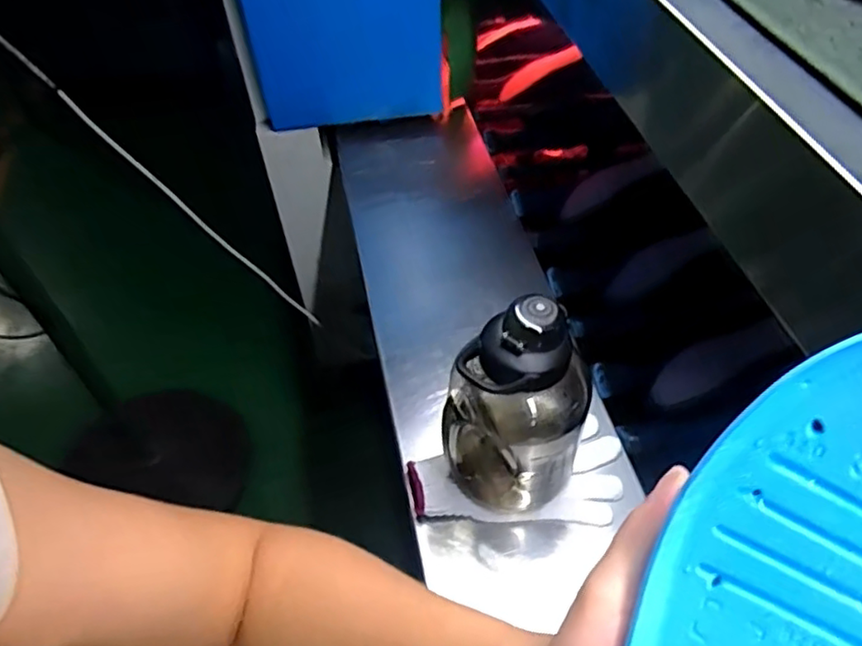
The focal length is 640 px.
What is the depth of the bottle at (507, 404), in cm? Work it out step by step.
Endpoints: (546, 296), (491, 512)
Physical size ≈ 20.2 cm
Size in the image = √((546 - 491)² + (512 - 296)²) = 223 px
Depth = focal length × physical size / size in the image = 640 × 20.2 / 223 = 58.0 cm
